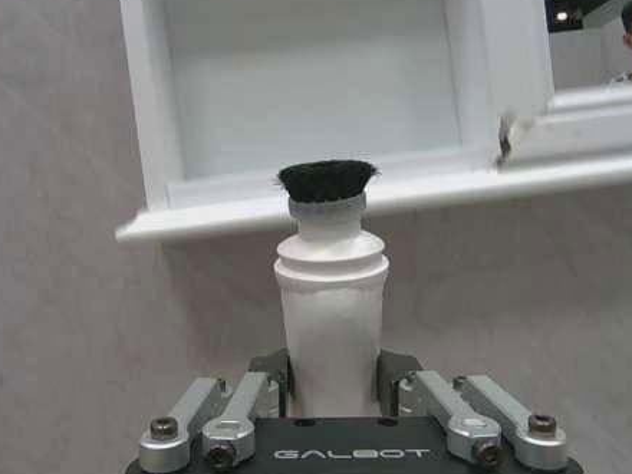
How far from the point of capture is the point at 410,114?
53.8 cm

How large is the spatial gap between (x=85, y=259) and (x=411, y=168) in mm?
319

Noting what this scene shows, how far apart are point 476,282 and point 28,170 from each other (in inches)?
17.44

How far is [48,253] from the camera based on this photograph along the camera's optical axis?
0.536m

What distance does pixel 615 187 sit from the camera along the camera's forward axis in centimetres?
54.9

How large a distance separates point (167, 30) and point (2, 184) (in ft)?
0.707

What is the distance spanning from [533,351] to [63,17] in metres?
0.552

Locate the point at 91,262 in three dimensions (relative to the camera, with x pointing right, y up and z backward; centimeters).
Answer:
(-21.6, -2.4, -53.7)

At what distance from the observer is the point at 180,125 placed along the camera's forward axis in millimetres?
520

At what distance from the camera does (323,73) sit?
0.534 metres

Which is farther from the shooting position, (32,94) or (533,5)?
(32,94)

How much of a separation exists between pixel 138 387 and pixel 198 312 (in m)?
0.094

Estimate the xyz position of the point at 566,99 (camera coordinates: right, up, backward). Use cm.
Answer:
(18.9, 10.4, -42.9)

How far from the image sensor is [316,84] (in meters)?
0.534

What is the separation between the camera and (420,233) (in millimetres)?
544

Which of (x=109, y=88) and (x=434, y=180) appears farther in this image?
(x=109, y=88)

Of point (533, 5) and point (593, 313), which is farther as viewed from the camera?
point (593, 313)

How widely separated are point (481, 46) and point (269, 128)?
7.90 inches

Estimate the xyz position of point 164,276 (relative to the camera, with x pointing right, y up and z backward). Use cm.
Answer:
(-14.5, -3.8, -53.9)

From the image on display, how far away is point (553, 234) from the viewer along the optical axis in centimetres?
54.8

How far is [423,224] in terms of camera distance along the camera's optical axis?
54.4 cm
